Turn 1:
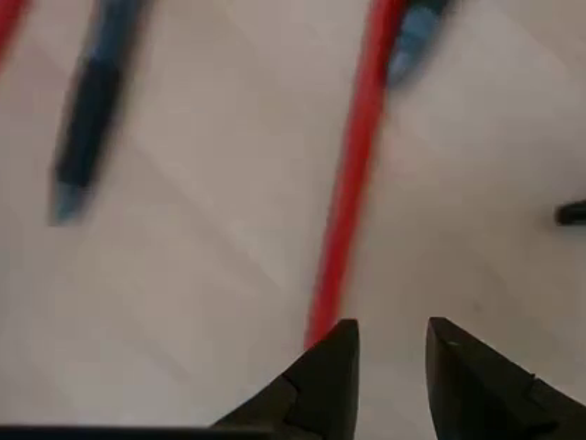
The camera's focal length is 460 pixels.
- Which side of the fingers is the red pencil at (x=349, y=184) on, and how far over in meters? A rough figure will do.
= left 0.01
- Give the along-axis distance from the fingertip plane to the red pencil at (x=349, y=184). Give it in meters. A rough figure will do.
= 0.03
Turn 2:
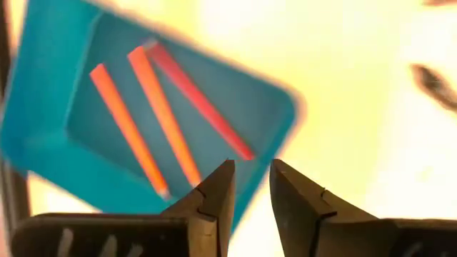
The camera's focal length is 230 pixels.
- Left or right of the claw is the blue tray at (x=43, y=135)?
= left
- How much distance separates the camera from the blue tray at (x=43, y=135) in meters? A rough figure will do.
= 0.26
